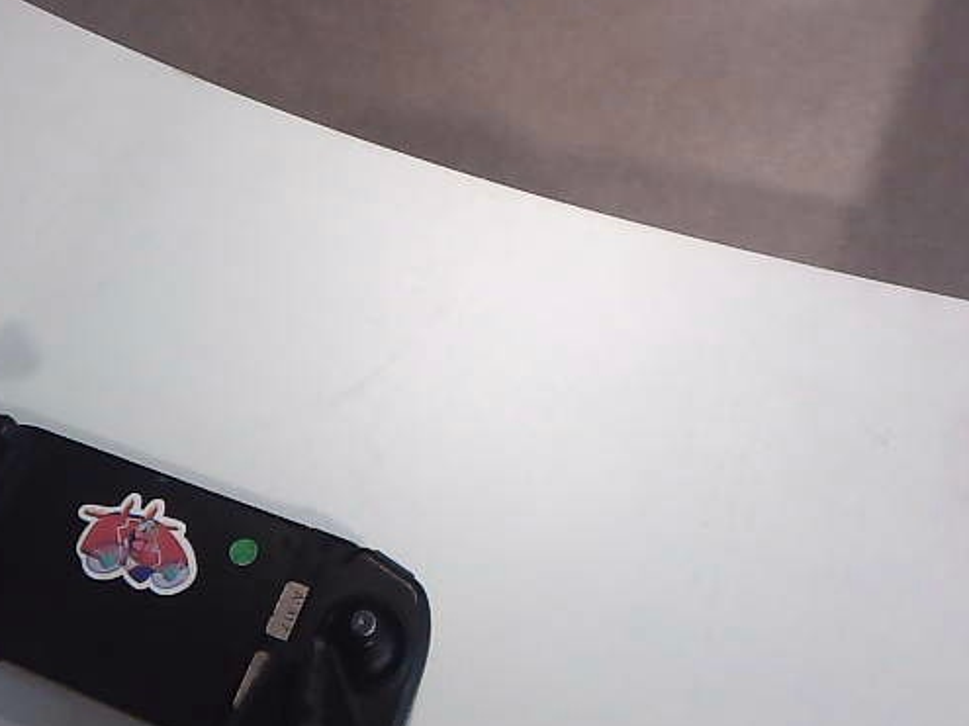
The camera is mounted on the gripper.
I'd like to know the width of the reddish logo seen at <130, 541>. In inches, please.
Approximately 1.6 inches.
